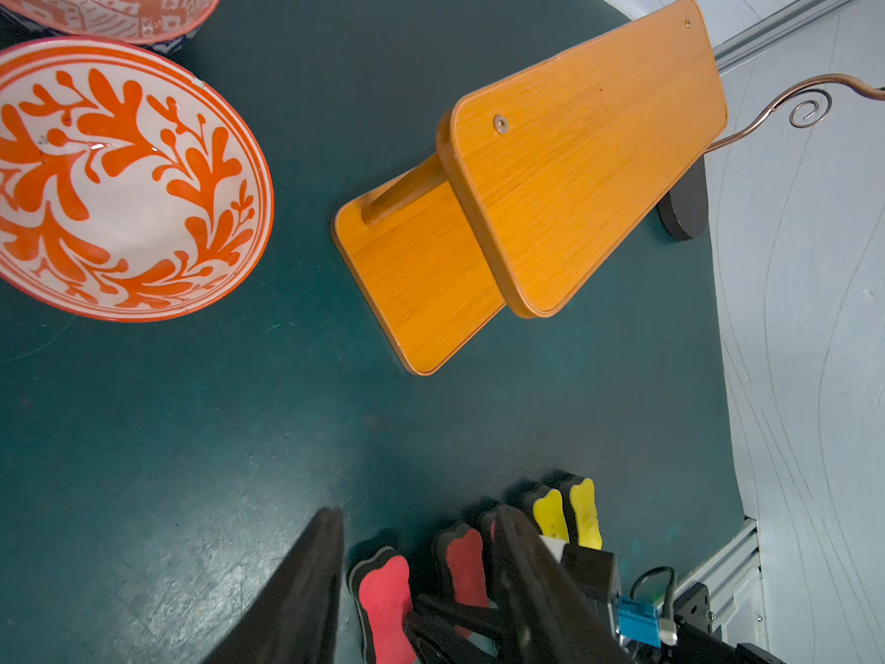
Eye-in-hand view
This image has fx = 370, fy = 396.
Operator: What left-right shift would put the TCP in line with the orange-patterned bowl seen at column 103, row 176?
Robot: left: 6.3 inches
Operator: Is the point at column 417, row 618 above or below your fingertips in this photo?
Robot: below
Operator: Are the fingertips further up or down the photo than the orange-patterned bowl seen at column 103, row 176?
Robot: down
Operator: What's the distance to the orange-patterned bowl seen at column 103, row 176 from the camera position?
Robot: 7.4 inches
